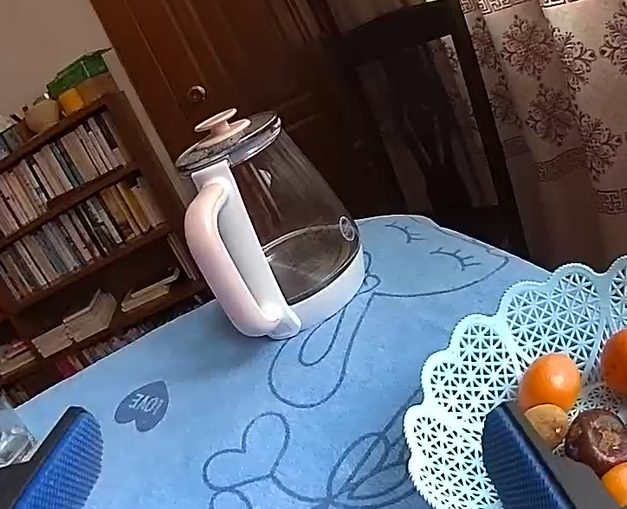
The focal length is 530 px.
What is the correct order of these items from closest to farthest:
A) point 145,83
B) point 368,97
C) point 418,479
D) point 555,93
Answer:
point 418,479, point 555,93, point 368,97, point 145,83

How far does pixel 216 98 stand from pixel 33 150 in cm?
73.4

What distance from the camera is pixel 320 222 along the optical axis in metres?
0.50

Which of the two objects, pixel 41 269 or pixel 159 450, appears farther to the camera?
pixel 41 269

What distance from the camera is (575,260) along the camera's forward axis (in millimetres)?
1155

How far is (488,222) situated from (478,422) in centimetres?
108.3

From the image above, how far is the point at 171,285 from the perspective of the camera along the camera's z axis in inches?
79.32

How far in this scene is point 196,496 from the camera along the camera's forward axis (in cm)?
35.1

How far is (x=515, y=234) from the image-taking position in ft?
4.17

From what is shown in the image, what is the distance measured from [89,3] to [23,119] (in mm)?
515

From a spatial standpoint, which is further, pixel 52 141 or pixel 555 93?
pixel 52 141

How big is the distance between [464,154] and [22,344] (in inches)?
74.76

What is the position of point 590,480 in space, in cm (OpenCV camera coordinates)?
(5.0, 4.1, 8.1)

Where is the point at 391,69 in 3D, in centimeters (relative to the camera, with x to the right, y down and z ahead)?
(19.8, -46.1, 126.6)

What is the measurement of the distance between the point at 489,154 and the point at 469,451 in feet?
3.38

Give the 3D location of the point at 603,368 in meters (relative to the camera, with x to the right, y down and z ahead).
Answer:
(0.172, 0.066, 0.277)

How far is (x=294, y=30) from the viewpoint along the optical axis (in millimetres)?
1934

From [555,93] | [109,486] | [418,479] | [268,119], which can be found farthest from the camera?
[555,93]

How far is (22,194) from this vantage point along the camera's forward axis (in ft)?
5.96

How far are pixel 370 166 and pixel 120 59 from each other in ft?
3.54

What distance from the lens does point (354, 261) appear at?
512 mm

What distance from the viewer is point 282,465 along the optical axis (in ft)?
1.14

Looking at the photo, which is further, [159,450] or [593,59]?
[593,59]
